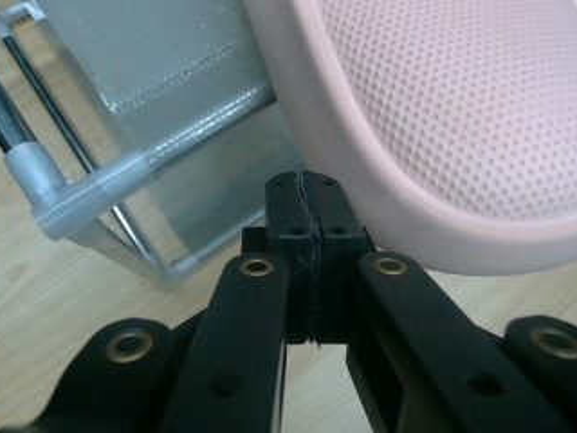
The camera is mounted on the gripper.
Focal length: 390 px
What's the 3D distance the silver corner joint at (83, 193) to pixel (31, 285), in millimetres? That's roughly 211 mm.
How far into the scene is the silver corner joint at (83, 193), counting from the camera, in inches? The silver corner joint at (83, 193) sits about 4 in away.
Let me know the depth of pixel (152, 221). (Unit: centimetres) I'd say 30 cm.
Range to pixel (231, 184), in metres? Its depth is about 0.31 m.
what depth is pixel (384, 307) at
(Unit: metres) The camera is 0.07 m from pixel (384, 307).
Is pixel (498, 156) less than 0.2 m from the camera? yes
